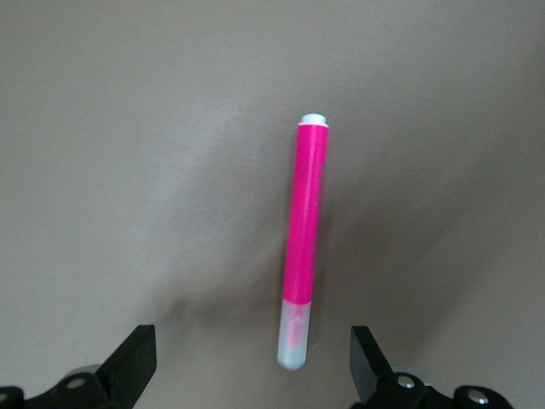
The marker @ (311, 151) sits 16 centimeters from the camera.
The maximum extent of the marker @ (311, 151) is roughly 14 centimeters.
